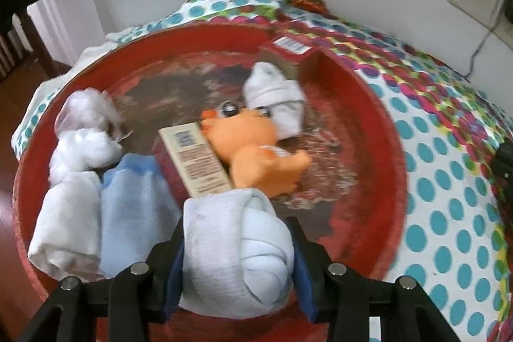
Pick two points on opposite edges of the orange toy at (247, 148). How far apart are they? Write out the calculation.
True size ≈ 8.7 cm
Edges: (207, 110), (293, 190)
Size in the image = √((293 - 207)² + (190 - 110)²) = 117 px
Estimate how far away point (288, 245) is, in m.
0.085
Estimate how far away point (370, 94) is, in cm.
18.5
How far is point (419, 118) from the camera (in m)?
0.222
